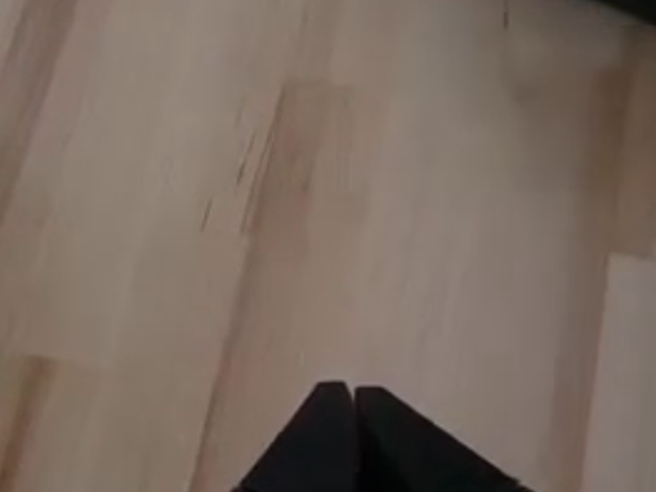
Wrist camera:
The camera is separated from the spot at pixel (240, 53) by 36 cm.
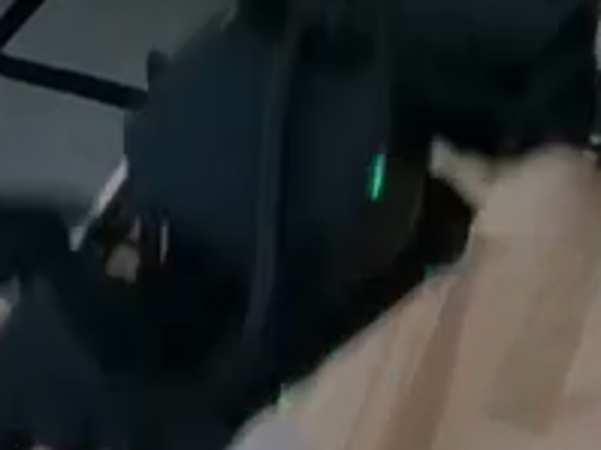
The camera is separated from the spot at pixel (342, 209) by 26 cm.
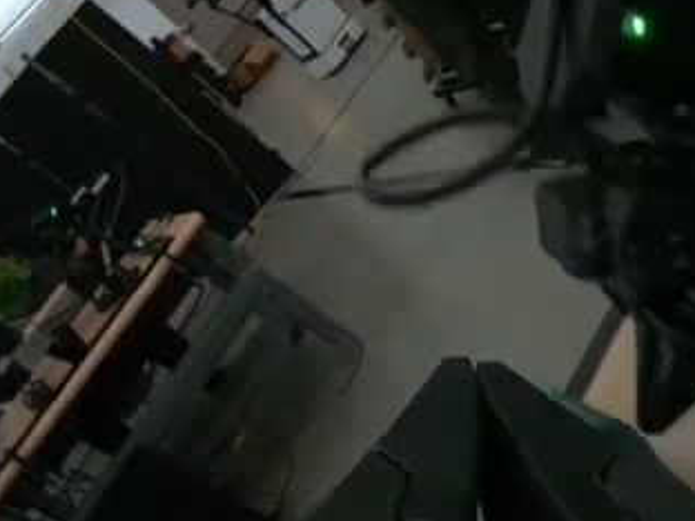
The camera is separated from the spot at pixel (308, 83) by 509 cm.
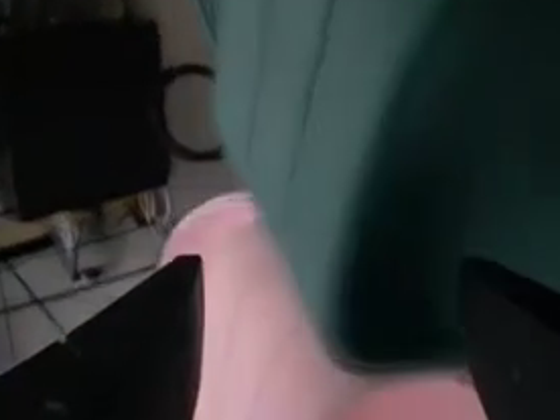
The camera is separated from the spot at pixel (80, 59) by 205 cm.
